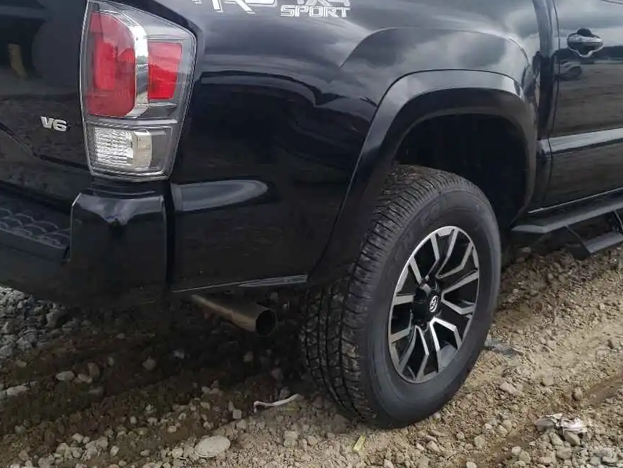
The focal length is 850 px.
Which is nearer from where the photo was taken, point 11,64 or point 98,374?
point 11,64

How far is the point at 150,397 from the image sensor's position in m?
3.14

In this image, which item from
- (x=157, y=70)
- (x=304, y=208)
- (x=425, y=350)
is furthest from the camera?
(x=425, y=350)

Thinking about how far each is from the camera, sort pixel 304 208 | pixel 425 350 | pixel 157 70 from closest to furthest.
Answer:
pixel 157 70
pixel 304 208
pixel 425 350

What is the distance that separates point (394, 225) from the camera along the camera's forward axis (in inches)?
108

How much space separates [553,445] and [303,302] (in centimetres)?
101

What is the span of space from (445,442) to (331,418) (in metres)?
0.40

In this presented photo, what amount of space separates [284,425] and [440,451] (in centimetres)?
55

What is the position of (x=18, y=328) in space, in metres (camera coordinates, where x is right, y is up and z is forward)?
(-1.26, -0.41, 3.60)

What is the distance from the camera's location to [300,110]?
2.34 meters

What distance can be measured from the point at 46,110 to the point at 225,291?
2.30ft

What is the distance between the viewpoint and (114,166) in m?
2.09

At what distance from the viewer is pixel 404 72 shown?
2.60 meters

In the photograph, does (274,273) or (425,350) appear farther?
(425,350)

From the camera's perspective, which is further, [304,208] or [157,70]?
[304,208]

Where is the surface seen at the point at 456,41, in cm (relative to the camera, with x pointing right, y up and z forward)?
(48, 64, 283)

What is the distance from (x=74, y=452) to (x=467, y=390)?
59.7 inches

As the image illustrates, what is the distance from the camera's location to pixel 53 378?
3214mm

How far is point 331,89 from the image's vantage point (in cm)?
239

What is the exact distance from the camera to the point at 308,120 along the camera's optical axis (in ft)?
7.74

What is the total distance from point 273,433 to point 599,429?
1177 millimetres

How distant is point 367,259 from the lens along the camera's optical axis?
2706mm

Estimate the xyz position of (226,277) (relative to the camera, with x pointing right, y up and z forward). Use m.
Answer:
(-0.24, -0.12, 2.37)
